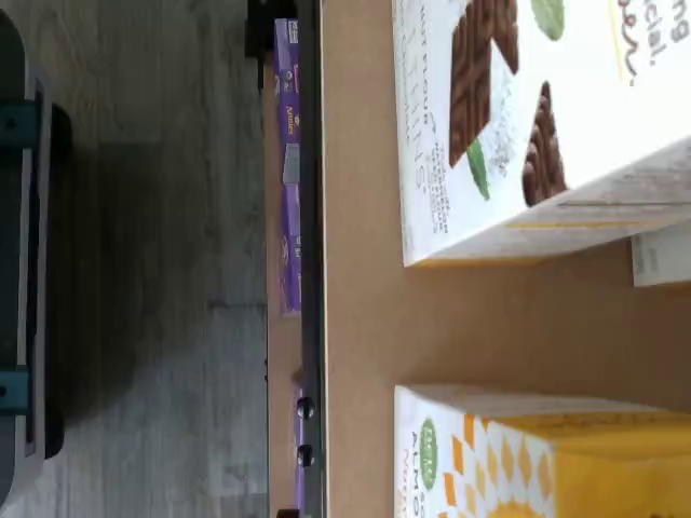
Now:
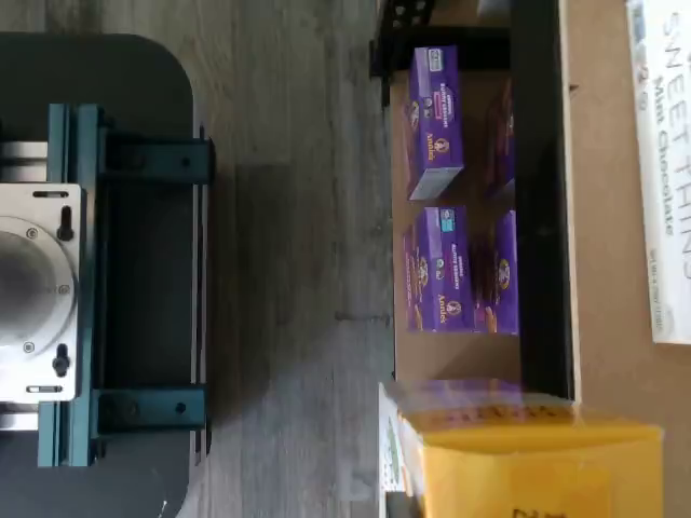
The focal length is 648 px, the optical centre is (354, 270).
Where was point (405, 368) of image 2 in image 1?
[277, 355]
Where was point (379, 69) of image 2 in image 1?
[253, 48]
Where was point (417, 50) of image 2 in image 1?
[277, 21]
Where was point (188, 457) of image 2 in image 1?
[13, 446]
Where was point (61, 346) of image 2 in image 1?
out of view
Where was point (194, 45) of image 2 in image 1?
[56, 17]
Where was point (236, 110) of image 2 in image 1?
[101, 86]
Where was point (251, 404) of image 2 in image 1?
[114, 397]
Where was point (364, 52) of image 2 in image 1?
[239, 31]
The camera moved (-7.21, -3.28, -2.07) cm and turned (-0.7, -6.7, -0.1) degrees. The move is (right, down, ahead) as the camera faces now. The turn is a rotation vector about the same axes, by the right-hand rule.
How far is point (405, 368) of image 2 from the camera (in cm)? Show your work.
Match in image 1: (277, 355)
Lens distortion: small
Corrected for the turn = (277, 355) rotated by (0.7, 6.7, 0.1) degrees = (353, 346)
Shift in x = 353 - 405 = -52 px
Pixels from centre = 353 - 354 = -1 px
Depth = (focal length * move right - pixels from centre * move ahead) / shift = (648 * (-7.21) - (-1) * (-2.07)) / (-52) = (-4672.08 - 2.07) / (-52) = -4674.15 / (-52) = 89.9 cm
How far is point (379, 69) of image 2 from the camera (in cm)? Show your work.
Match in image 1: (253, 48)
Lens distortion: small
Corrected for the turn = (253, 48) rotated by (0.7, 6.7, 0.1) degrees = (330, 42)
Shift in x = 330 - 379 = -49 px
Pixels from centre = 330 - 354 = -24 px
Depth = (focal length * move right - pixels from centre * move ahead) / shift = (648 * (-7.21) - (-24) * (-2.07)) / (-49) = (-4672.08 - 49.68) / (-49) = -4721.76 / (-49) = 96.4 cm
